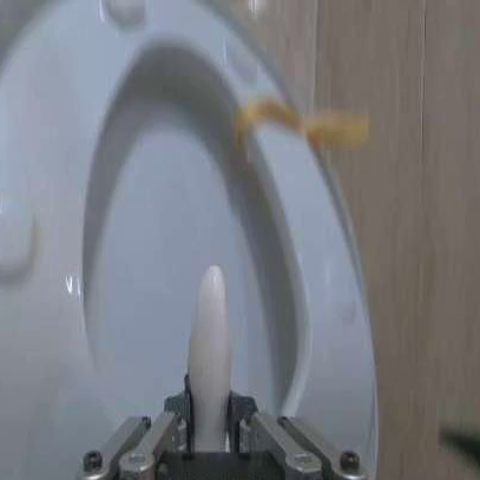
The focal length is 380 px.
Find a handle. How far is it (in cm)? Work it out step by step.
Pixel: (209, 342)
Opposite edges: (188, 358), (230, 358)
Span in the image = 230 - 188 = 42 px
Physical span ≈ 2.1 cm
Depth = focal length × physical span / span in the image = 380 × 2.1 / 42 = 19.0 cm
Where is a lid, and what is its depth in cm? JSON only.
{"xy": [14, 354], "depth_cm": 21.8}
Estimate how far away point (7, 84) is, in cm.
25.8
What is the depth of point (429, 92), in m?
0.678
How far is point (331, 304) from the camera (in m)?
0.362
